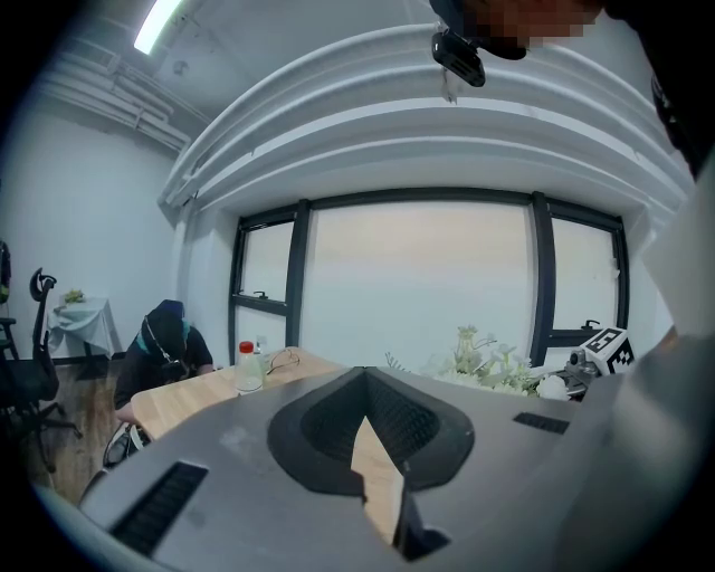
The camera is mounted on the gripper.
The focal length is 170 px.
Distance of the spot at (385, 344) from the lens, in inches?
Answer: ~40.1 in
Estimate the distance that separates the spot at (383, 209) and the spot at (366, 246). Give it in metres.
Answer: ~0.276 m
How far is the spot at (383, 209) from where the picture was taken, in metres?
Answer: ~1.065 m
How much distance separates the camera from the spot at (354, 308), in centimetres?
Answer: ~110.0 cm
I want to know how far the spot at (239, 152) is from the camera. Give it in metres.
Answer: ~0.817 m
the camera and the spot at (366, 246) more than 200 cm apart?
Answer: no
